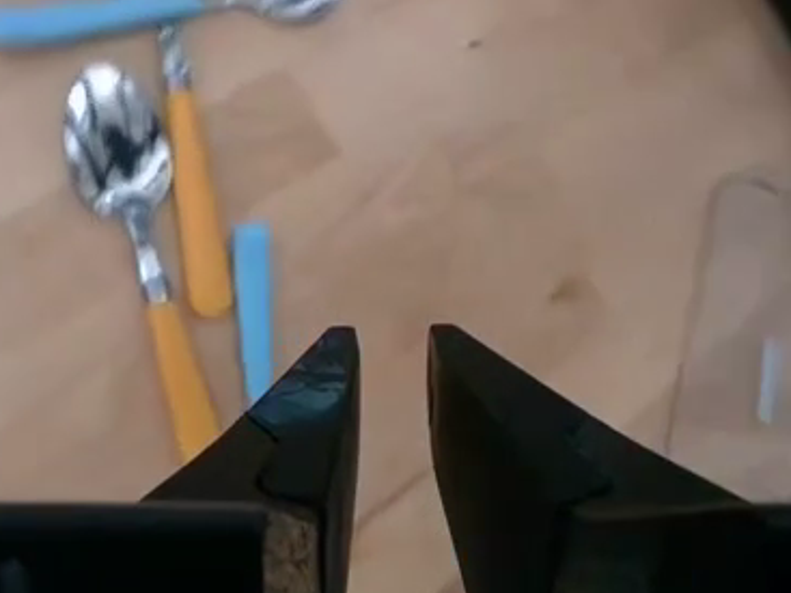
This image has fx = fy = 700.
Input: To get the light-blue handle at (50, 24) sliding away from the orange handle at (195, 190), which side of it do I hit, left or right, camera view?
Output: right
Input: Which side should I shove the light-blue handle at (50, 24) from, left or right, so it slides out of the frame across the closer side edge?
Output: right
Input: The orange handle at (195, 190) would end up on which side, right or left, if the picture were turned through 180°?
Output: right
Input: Is the blue handle at (253, 233) closest to the left or right edge of the photo?
Output: left
Input: If the picture were mirrored top-to-bottom, would the light-blue handle at (50, 24) then sit nearer the top edge than the orange handle at (195, 190)?
Output: no
